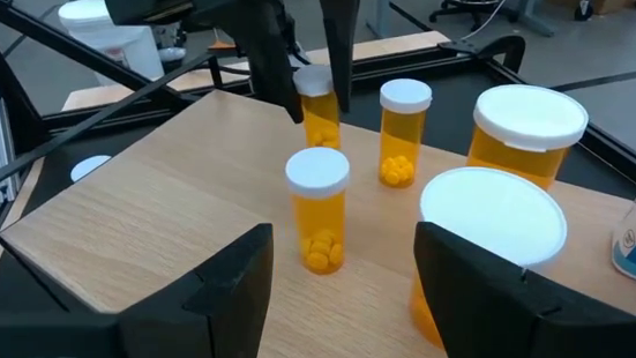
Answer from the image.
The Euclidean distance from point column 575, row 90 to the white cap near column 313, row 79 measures 2.499 m.
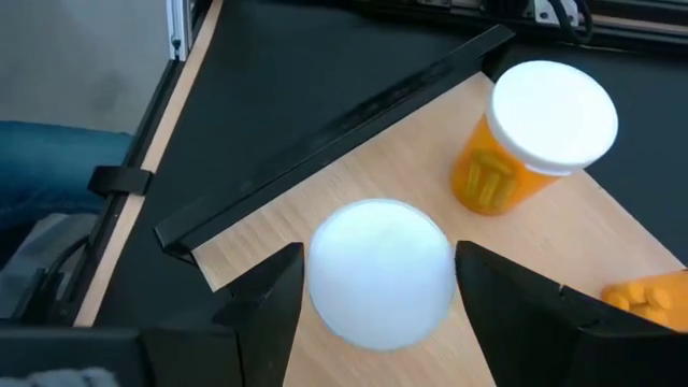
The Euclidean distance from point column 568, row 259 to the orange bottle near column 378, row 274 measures 0.123 m.
